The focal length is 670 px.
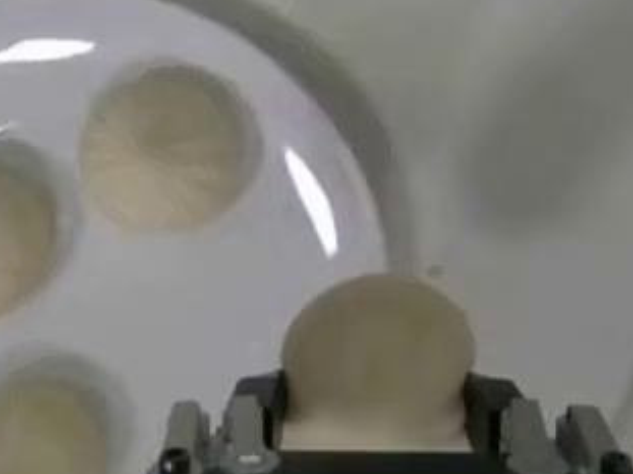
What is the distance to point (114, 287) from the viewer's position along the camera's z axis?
1.303 feet

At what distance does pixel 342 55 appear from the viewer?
397 millimetres

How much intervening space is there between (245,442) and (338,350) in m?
0.07

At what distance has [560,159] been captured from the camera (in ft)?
1.39

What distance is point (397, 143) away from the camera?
1.343 feet

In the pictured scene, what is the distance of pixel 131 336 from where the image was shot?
1.321ft

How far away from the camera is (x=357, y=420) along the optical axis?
0.22m

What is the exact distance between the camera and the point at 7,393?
1.295 feet

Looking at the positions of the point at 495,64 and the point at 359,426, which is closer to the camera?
the point at 359,426

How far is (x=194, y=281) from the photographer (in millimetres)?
402

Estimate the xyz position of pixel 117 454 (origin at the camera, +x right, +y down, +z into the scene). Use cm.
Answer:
(-12.1, 13.3, 41.1)

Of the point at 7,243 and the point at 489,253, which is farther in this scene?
the point at 489,253

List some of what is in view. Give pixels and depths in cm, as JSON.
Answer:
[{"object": "baozi", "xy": [375, 357], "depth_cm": 22.6}]

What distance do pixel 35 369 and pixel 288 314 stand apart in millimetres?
151

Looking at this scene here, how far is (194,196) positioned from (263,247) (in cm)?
5.0

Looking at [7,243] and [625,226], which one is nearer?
[7,243]

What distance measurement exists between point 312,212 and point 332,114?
6.1cm

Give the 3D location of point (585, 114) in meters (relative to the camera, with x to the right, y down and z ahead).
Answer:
(0.173, -0.079, 0.422)
